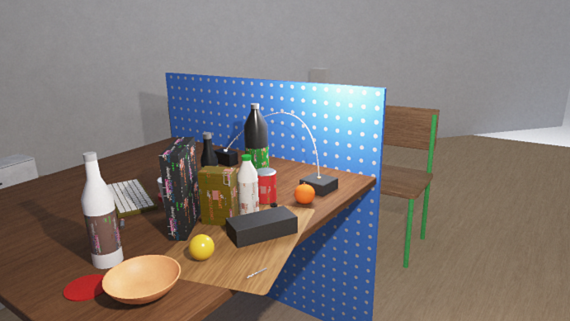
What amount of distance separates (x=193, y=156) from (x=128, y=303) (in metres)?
0.503

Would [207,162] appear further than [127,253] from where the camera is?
Yes

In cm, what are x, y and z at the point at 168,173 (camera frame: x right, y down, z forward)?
(-31.8, 3.7, 114.0)

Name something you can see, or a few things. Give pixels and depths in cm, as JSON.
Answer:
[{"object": "ball", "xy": [201, 247], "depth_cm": 107.2}, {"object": "box", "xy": [180, 187], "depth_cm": 115.2}, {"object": "bowl", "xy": [141, 279], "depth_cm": 101.8}]

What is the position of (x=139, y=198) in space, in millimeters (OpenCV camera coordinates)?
(-509, 133, 1459)

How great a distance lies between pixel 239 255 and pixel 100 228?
1.187 ft

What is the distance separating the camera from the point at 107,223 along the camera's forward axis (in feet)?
3.425

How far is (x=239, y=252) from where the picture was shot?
44.86 inches

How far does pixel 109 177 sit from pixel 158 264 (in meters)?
0.815

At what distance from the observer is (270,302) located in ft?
7.121

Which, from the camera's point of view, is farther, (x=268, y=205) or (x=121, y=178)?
(x=121, y=178)

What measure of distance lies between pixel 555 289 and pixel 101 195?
2317mm

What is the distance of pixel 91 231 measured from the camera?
1.039 meters

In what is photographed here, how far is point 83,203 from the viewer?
102.0cm

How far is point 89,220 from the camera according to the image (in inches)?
40.56

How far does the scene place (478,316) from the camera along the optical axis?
6.766ft

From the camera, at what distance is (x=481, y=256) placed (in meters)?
2.573
